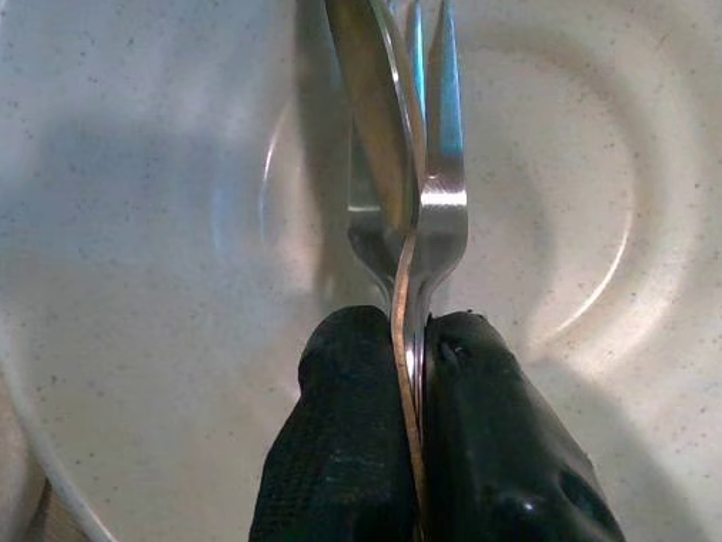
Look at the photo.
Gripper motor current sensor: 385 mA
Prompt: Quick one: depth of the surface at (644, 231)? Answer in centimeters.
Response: Roughly 12.4 cm from the viewpoint.

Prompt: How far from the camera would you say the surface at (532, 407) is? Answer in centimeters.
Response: It's roughly 6.8 cm from the lens.

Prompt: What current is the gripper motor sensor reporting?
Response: 385 mA

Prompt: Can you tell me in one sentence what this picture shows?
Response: Two black gripper fingers pinch some metal cutlery, including a spoon and a fork, above a pale speckled dish.

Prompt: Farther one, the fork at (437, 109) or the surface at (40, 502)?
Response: The more distant is the surface at (40, 502).

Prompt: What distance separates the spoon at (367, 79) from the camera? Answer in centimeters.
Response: Somewhere near 11.1 cm.

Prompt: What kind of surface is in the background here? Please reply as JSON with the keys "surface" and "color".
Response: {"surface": "speckled round dish", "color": "off-white"}

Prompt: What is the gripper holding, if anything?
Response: Metal cutlery, including a spoon and fork

